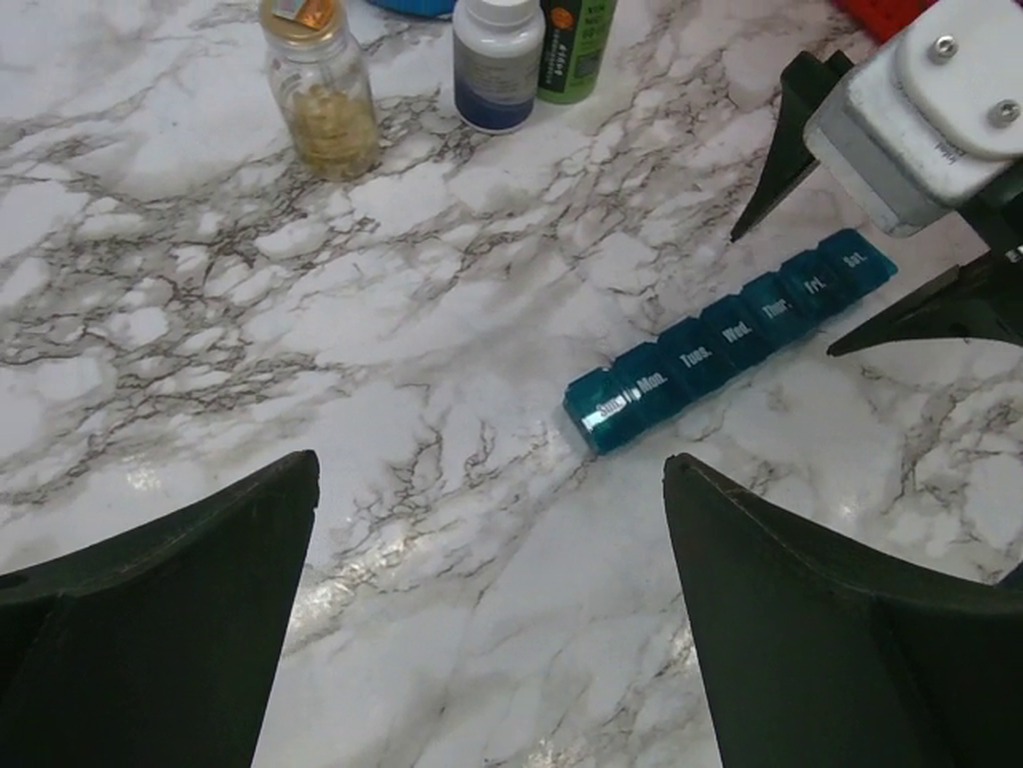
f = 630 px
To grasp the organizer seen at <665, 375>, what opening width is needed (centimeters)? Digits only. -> 4
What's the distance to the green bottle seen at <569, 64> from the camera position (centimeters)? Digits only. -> 37
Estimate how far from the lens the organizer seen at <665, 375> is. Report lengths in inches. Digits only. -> 13
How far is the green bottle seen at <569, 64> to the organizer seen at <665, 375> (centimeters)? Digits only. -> 20
